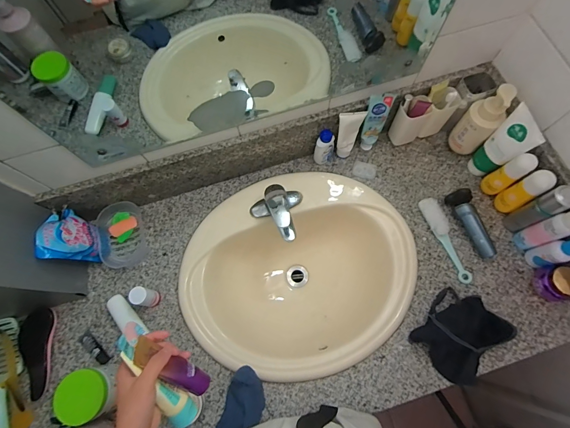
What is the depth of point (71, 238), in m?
0.636
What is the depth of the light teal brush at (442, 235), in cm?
71.7
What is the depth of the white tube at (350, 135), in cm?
73.7
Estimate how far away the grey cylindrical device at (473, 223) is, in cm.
71.2
